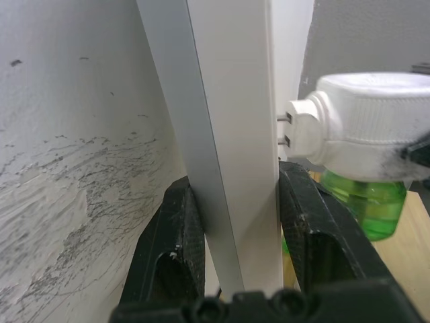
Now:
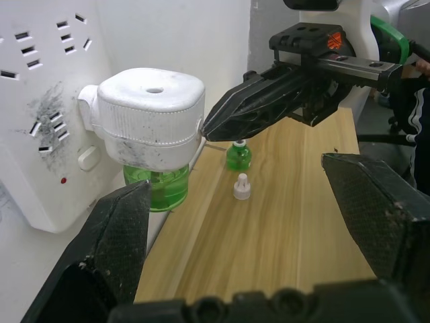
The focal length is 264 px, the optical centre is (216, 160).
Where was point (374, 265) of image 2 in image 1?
on the gripper
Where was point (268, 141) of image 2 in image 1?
hidden
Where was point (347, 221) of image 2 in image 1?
on the gripper
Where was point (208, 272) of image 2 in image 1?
out of view
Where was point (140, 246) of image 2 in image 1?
on the gripper
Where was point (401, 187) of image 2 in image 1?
on the gripper
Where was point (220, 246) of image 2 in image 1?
out of view
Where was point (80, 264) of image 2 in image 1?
on the gripper
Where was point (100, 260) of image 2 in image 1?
on the gripper
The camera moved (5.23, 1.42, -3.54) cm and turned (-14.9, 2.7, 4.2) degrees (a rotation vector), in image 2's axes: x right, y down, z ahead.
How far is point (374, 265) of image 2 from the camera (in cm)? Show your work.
Same point in image 1: it moves with the camera, so can't triangulate
Depth ≈ 7.2 cm
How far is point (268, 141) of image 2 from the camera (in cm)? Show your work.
Same point in image 1: hidden, so can't triangulate
Depth ≈ 58.6 cm
